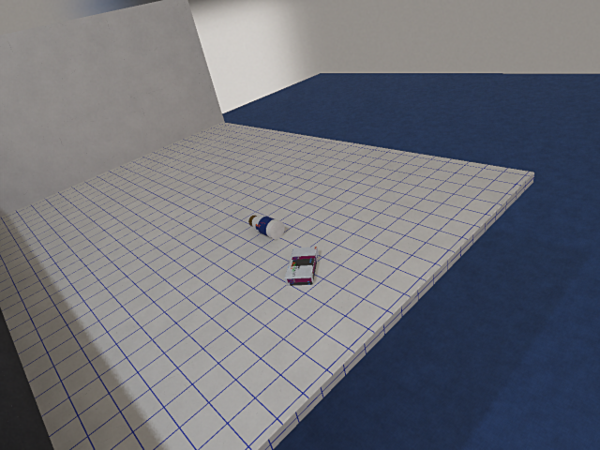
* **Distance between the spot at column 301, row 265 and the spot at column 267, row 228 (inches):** 6.6 inches
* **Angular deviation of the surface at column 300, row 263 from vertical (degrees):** 90 degrees
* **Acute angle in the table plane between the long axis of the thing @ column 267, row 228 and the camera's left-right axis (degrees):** 45 degrees
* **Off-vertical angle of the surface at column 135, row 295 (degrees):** 90 degrees
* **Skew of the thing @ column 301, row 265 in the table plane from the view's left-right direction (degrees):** 81 degrees
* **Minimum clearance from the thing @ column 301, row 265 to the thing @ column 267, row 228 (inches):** 3.4 inches
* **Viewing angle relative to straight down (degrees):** 59 degrees
